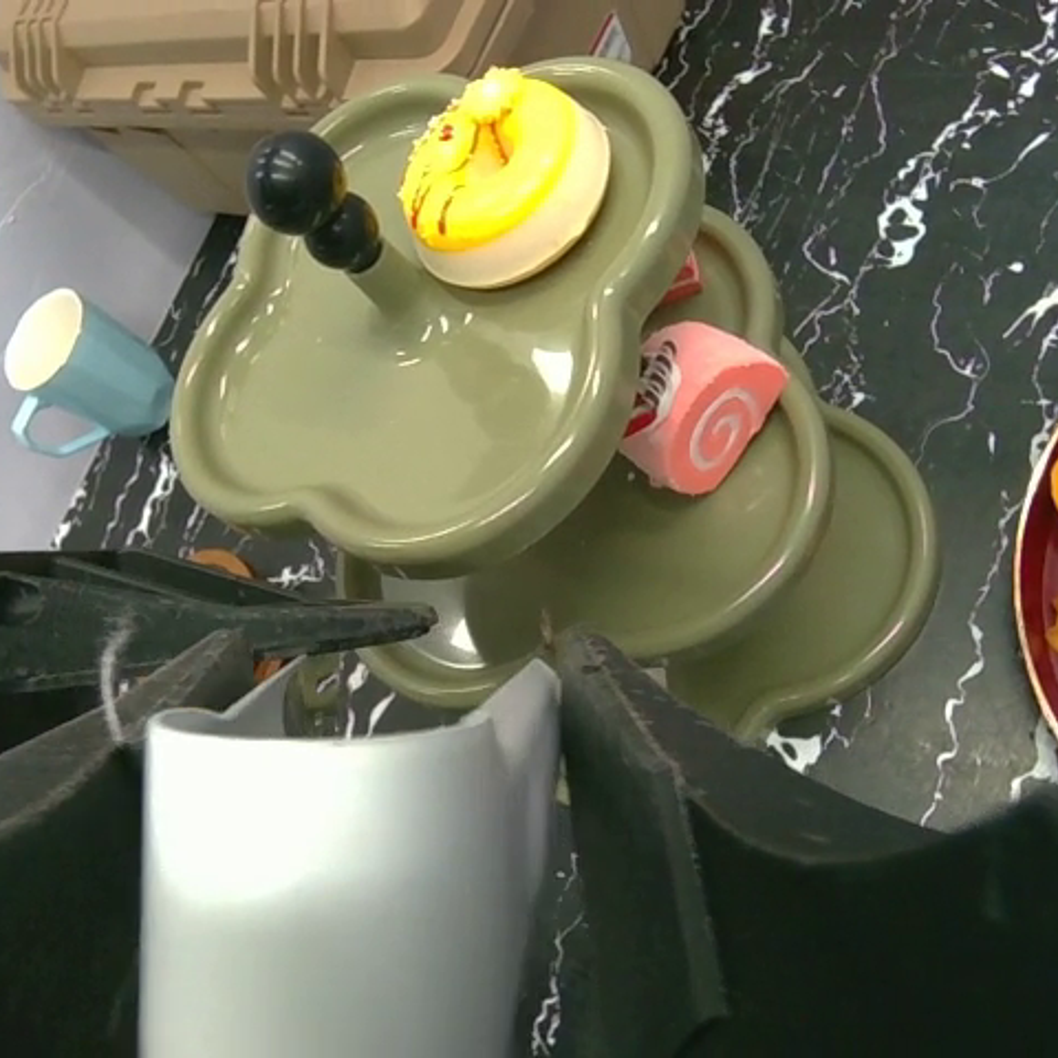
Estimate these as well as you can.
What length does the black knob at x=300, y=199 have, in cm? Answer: 4.6 cm
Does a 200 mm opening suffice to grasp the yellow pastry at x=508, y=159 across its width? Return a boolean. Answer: true
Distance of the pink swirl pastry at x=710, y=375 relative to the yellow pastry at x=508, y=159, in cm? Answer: 10.2 cm
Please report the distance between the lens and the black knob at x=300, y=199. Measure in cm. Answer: 26.8 cm
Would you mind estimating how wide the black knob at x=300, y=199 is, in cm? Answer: 2.4 cm
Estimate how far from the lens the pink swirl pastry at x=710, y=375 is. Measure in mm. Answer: 332 mm
